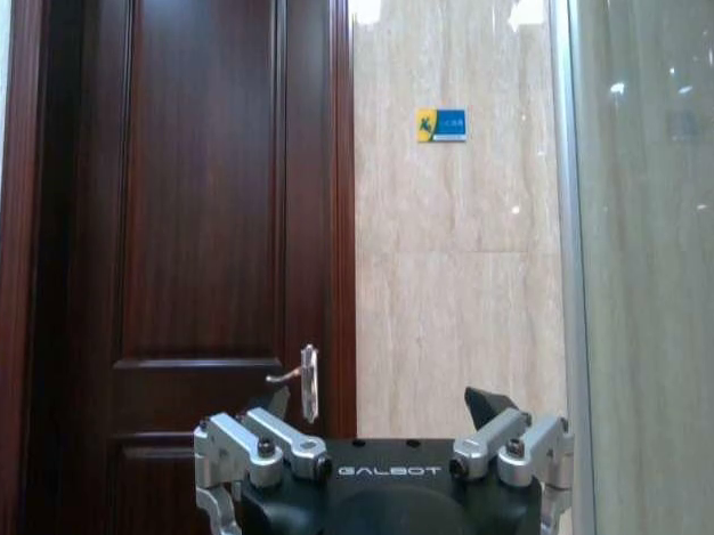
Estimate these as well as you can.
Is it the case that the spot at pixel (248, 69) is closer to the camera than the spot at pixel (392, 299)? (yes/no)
No.
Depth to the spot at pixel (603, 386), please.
80 centimeters.
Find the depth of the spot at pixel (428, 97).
92 centimeters.
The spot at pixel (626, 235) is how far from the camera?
79 centimeters.
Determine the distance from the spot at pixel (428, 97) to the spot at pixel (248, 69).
49 centimeters.
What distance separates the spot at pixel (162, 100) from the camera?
100 centimeters.
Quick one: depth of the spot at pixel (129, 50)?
101 centimeters.
